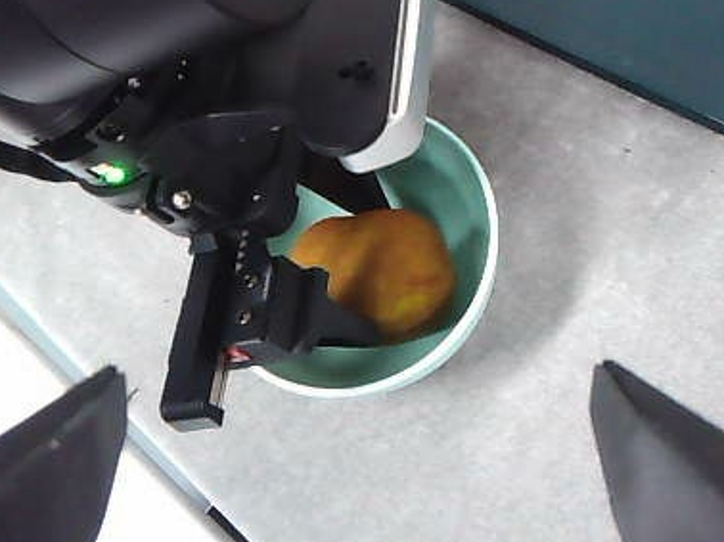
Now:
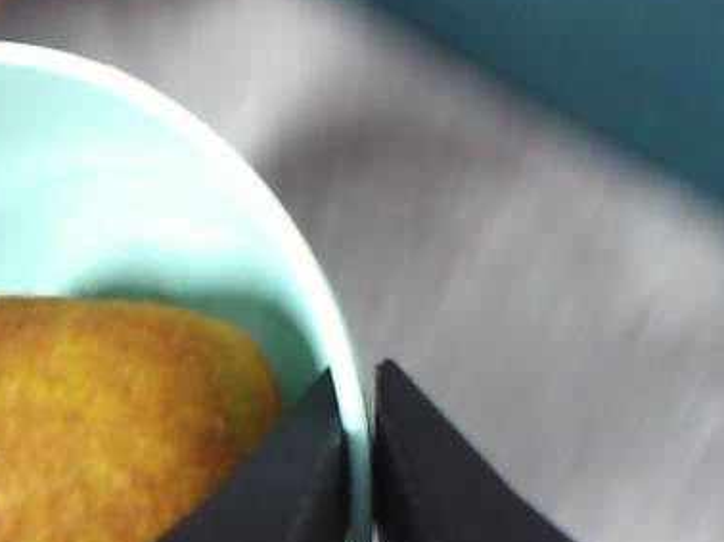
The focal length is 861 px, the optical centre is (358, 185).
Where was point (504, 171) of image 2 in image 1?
[564, 87]
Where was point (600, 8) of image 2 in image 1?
[620, 6]
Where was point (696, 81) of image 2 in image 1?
[668, 41]
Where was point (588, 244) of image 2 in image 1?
[607, 122]
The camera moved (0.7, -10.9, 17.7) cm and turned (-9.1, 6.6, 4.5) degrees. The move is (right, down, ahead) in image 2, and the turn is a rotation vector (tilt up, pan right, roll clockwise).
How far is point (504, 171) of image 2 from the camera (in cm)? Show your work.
Match in image 1: (564, 87)
Lens distortion: small
With the camera's turn undone = (564, 87) rotated by (9.1, -6.6, -4.5) degrees = (453, -64)
Shift in y = -64 - 171 = -235 px
Pixels from centre = -64 - 185 = -249 px
Depth = (focal length * move down - pixels from centre * move ahead) / shift = (861 * (-10.9) - (-249) * 17.7) / (-235) = (-9384.9 - (-4407.3)) / (-235) = -4977.6 / (-235) = 21.2 cm
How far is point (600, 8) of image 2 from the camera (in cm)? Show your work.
Match in image 1: (620, 6)
Lens distortion: small
With the camera's turn undone = (620, 6) rotated by (9.1, -6.6, -4.5) degrees = (504, -153)
Shift in y = -153 - 8 = -161 px
Pixels from centre = -153 - 185 = -338 px
Depth = (focal length * move down - pixels from centre * move ahead) / shift = (861 * (-10.9) - (-338) * 17.7) / (-161) = (-9384.9 - (-5982.6)) / (-161) = -3402.3 / (-161) = 21.1 cm
